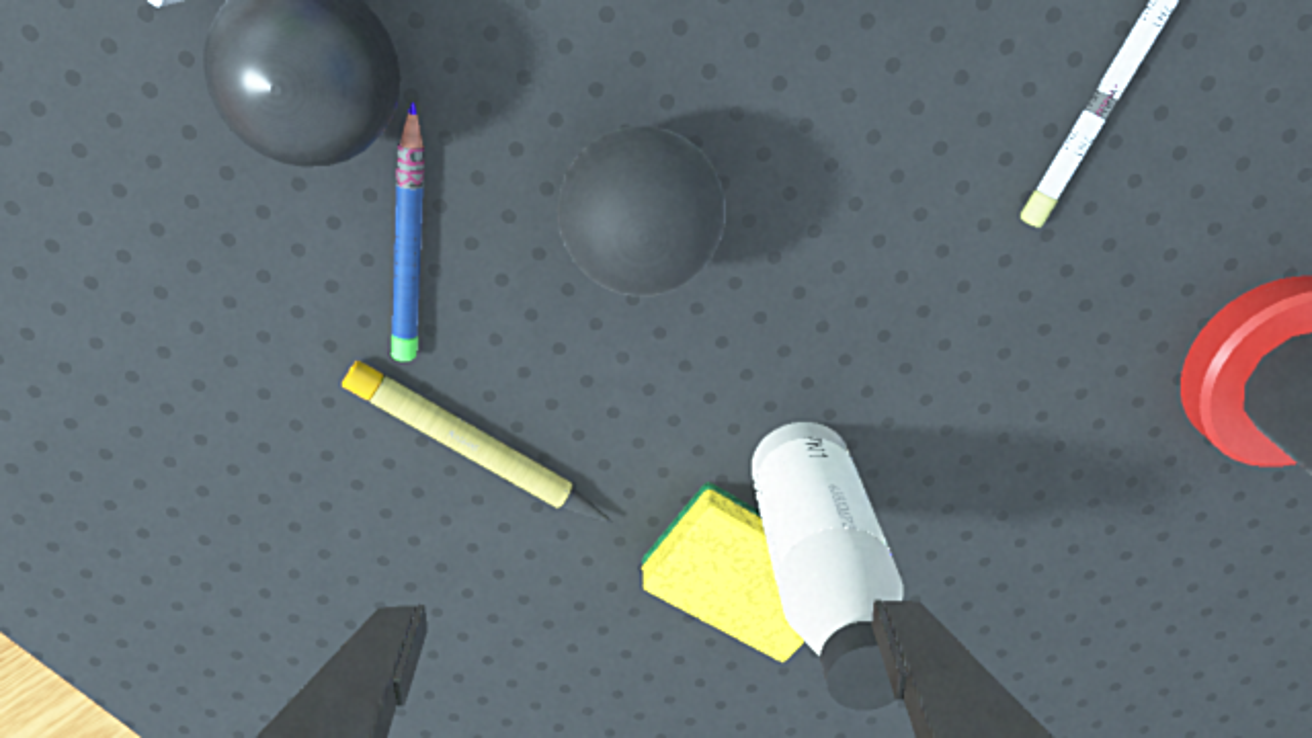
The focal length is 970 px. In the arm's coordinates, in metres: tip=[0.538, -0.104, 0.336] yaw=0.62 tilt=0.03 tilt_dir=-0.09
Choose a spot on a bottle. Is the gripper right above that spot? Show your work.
Bottle: at (827, 556)
Going straight down, the gripper lands at: (630, 161)
Gap right in the picture ≈ 0.072 m
Gap up in the picture ≈ -0.141 m
Picture right, in the arm's axes = (cos(yaw), sin(yaw)) = (cos(0.62), sin(0.62)) = (0.814, 0.581)
Picture up, in the arm's axes = (-sin(yaw), cos(yaw)) = (-0.581, 0.814)
Move = gap right × picture right + gap up × picture up = 0.072 × (0.814, 0.581) + (-0.141) × (-0.581, 0.814) = (0.141, -0.073) m
Target = tip + move = (0.538, -0.104) + (0.141, -0.073) = (0.679, -0.177) m
Length of the move = √(0.141² + (-0.073)²) = 0.159 m
Lined up (within 0.02 m)? 0.159 ≥ 0.02, so no
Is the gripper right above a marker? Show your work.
Marker: at (466, 439)
Going straight down, the gripper lands at: (630, 161)
Gap right in the picture ≈ -0.077 m
Gap up in the picture ≈ -0.138 m
Picture right, in the arm's axes = (cos(yaw), sin(yaw)) = (cos(0.62), sin(0.62)) = (0.814, 0.581)
Picture up, in the arm's axes = (-sin(yaw), cos(yaw)) = (-0.581, 0.814)
Move = gap right × picture right + gap up × picture up = -0.077 × (0.814, 0.581) + (-0.138) × (-0.581, 0.814) = (0.018, -0.157) m
Target = tip + move = (0.538, -0.104) + (0.018, -0.157) = (0.556, -0.261) m
Length of the move = √(0.018² + (-0.157)²) = 0.158 m
Lined up (within 0.02 m)? 0.158 ≥ 0.02, so no
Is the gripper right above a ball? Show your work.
Ball: at (302, 76)
Going straight down, the gripper lands at: (630, 161)
Gap right in the picture ≈ -0.108 m
Gap up in the picture ≈ 0.033 m
Picture right, in the arm's axes = (cos(yaw), sin(yaw)) = (cos(0.62), sin(0.62)) = (0.814, 0.581)
Picture up, in the arm's axes = (-sin(yaw), cos(yaw)) = (-0.581, 0.814)
Move = gap right × picture right + gap up × picture up = -0.108 × (0.814, 0.581) + 0.033 × (-0.581, 0.814) = (-0.107, -0.036) m
Target = tip + move = (0.538, -0.104) + (-0.107, -0.036) = (0.431, -0.140) m
Length of the move = √((-0.107)² + (-0.036)²) = 0.113 m
Lined up (within 0.02 m)? 0.113 ≥ 0.02, so no
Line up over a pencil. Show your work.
Pencil: at (1097, 111)
Going straight down, the gripper lands at: (630, 161)
Gap right in the picture ≈ 0.189 m
Gap up in the picture ≈ 0.006 m
Picture right, in the arm's axes = (cos(yaw), sin(yaw)) = (cos(0.62), sin(0.62)) = (0.814, 0.581)
Picture up, in the arm's axes = (-sin(yaw), cos(yaw)) = (-0.581, 0.814)
Move = gap right × picture right + gap up × picture up = 0.189 × (0.814, 0.581) + 0.006 × (-0.581, 0.814) = (0.150, 0.115) m
Target = tip + move = (0.538, -0.104) + (0.150, 0.115) = (0.688, 0.011) m
Length of the move = √(0.150² + 0.115²) = 0.189 m
Lined up before moving (within 0.02 m)? 0.189 ≥ 0.02, so no
